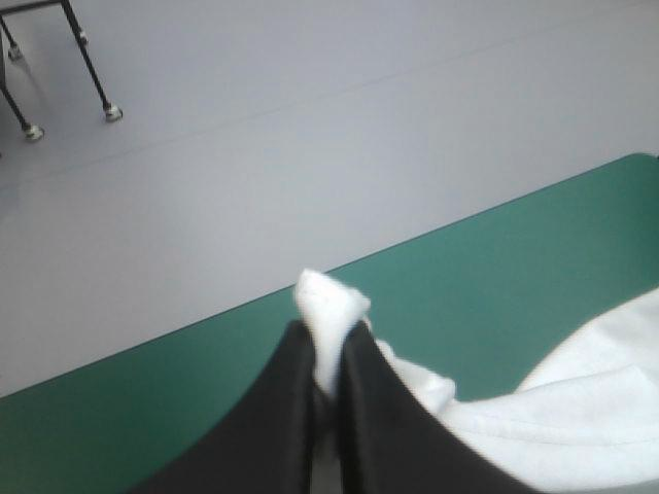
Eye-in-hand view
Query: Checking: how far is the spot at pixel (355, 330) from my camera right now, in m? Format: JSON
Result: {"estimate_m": 0.109}
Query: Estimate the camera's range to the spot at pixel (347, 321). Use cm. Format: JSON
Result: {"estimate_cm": 11.0}
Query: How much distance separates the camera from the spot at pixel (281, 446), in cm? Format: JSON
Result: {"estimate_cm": 6.9}
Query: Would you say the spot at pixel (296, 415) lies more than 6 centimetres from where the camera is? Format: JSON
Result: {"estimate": true}
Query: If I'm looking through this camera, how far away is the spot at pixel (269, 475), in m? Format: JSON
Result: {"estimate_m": 0.061}
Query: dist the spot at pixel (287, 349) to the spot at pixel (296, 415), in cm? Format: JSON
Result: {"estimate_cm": 2.2}
